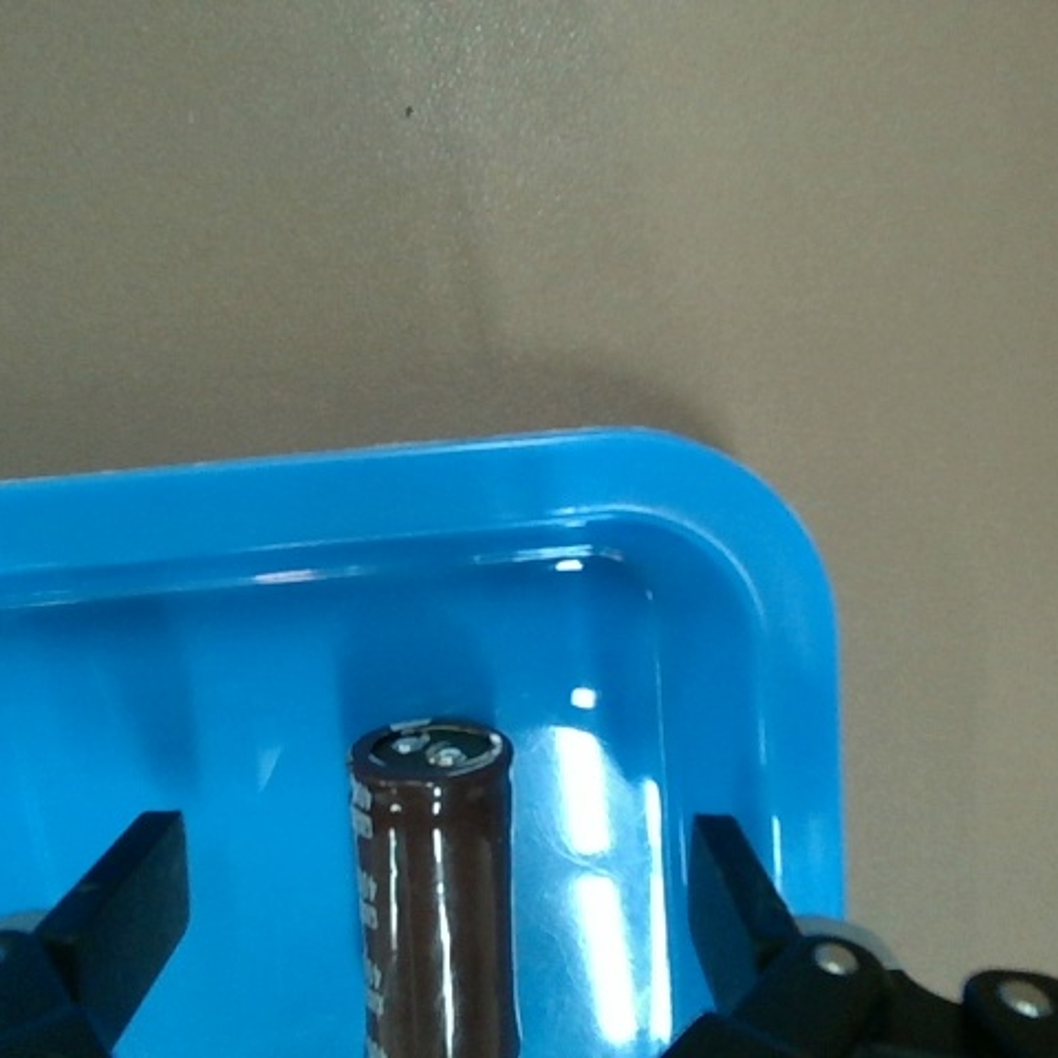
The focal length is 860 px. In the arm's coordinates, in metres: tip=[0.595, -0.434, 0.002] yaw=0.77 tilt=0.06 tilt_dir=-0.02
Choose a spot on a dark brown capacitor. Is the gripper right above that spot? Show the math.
Dark brown capacitor: pixel (428, 776)
Going straight down, the gripper lands at: (438, 861)
Offset right in the image ≈ 0.000 m
Offset up in the image ≈ 0.025 m
Image right, in the arm's axes = (cos(yaw), sin(yaw)) = (cos(0.77), sin(0.77)) = (0.718, 0.696)
Image up, in the arm's axes = (-sin(yaw), cos(yaw)) = (-0.696, 0.718)
Move = offset right × image right + offset up × image up = 0.000 × (0.718, 0.696) + 0.025 × (-0.696, 0.718) = (-0.017, 0.018) m
Goal = tip + move = (0.595, -0.434) + (-0.017, 0.018) = (0.578, -0.416) m
Distance to move = √((-0.017)² + 0.018²) = 0.025 m
Lined up (within 0.02 m)? 0.025 ≥ 0.02, so no
